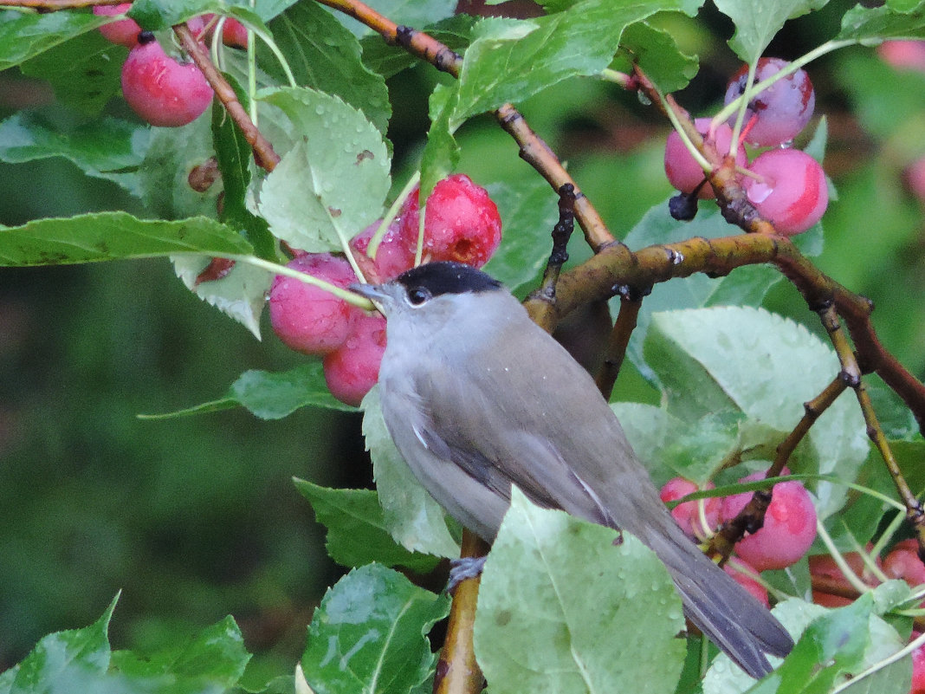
(1) Before the grasp: does the small gray bird at pixel <533, 437> fit within a 80 mm grip aperture? Answer yes or no.
Solution: Yes
(2) Find the depth of the small gray bird at pixel <533, 437>. Answer in a sentence.
Solution: The z-distance from the camera to the small gray bird at pixel <533, 437> is 444 mm.
(3) How wide should I open the fingers to get around the pink berry at pixel <776, 527>? Answer in a sentence.
Solution: The pink berry at pixel <776, 527> has a width of 23 mm.
(4) Whats the length of the cluster of berries at pixel <395, 254>
Answer in a sentence.
Solution: Judging from the image, the cluster of berries at pixel <395, 254> is about 56 mm long.
(5) Work out how long the small gray bird at pixel <533, 437> is. Answer in a sentence.
Solution: The span of the small gray bird at pixel <533, 437> along its longest direction is 150 mm.
(6) Distance of the cluster of berries at pixel <395, 254> from the lens? Answer in a sentence.
Solution: The cluster of berries at pixel <395, 254> appears at a camera distance of 382 mm.
